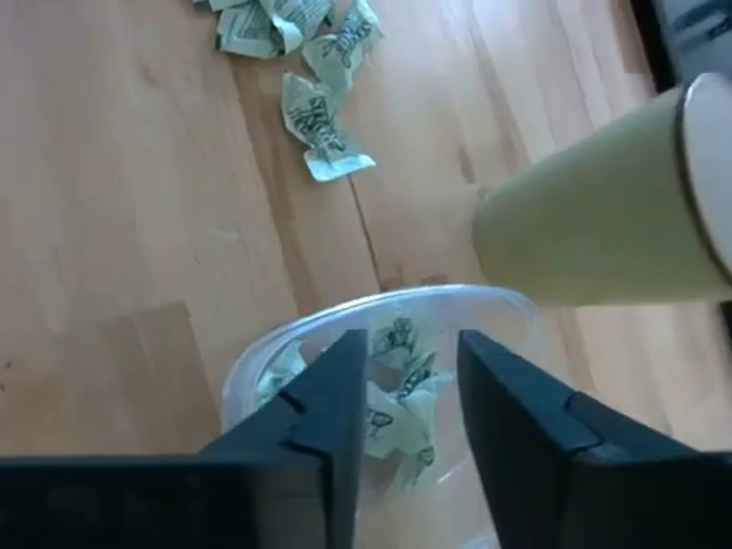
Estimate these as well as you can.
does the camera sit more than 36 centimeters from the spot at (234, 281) nope
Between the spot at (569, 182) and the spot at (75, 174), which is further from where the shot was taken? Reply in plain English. Of the spot at (75, 174) and the spot at (569, 182), the more remote from the camera is the spot at (569, 182).
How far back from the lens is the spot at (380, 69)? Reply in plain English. In this image, the depth of the spot at (380, 69) is roughly 26 centimeters.
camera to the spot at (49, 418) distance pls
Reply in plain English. The spot at (49, 418) sits 16 centimeters from the camera.
